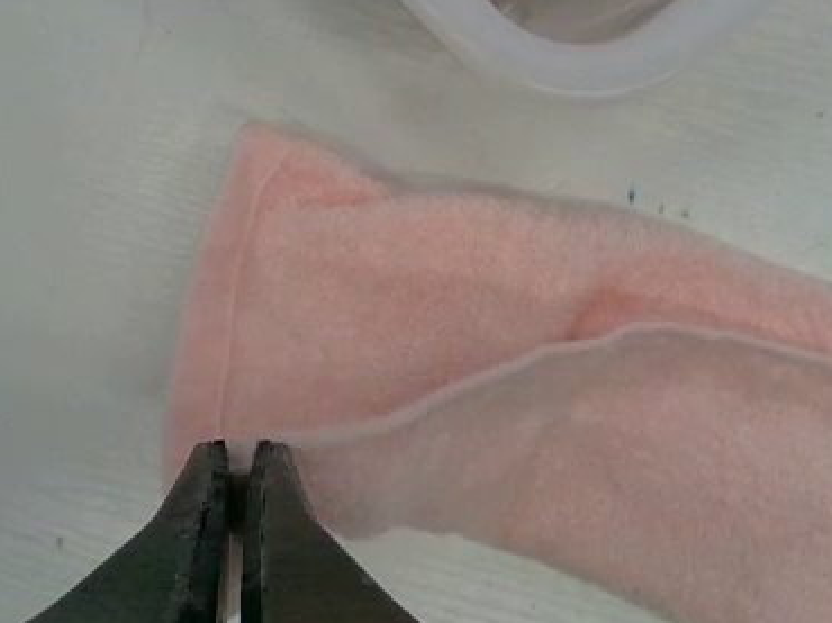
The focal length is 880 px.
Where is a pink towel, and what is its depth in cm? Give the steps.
Location: (745, 444)
Opposite edges: (577, 572), (700, 236)
Size in the image = sqrt((700 - 577)^2 + (572 - 236)^2) = 358 px
True size: about 11.3 cm
Depth = focal length * true size / size in the image = 880 * 11.3 / 358 = 27.8 cm
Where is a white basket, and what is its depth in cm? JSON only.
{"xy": [520, 34], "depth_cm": 19.2}
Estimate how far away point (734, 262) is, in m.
0.273
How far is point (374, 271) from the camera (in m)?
0.261
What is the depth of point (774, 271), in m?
0.278
